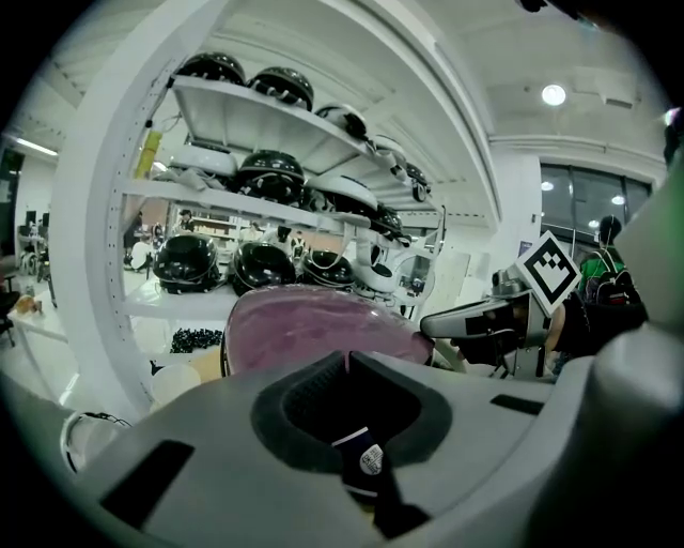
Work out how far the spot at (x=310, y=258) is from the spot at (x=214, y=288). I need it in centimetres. 53.2 cm
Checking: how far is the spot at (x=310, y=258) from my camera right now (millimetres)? 941 mm
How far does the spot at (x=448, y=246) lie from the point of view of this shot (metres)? 3.846 m
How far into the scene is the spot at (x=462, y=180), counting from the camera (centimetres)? 212.4 cm
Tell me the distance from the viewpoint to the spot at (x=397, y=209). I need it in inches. 64.6 in
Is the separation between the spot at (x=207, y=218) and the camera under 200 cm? no
